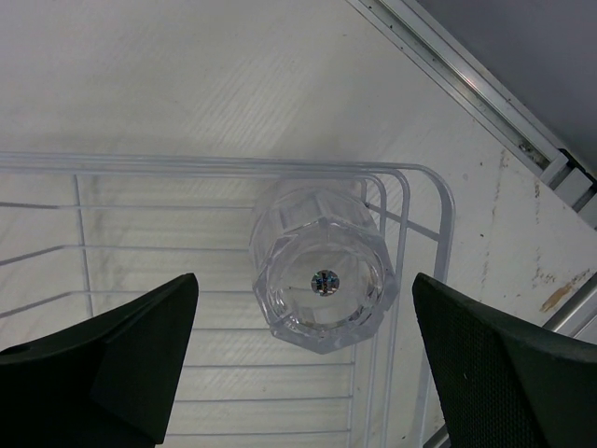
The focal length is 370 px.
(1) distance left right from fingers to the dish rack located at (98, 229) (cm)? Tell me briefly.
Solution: From here, 15.0 centimetres to the left.
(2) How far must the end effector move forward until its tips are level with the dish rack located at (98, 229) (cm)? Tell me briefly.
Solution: 8.8 centimetres along the approach axis.
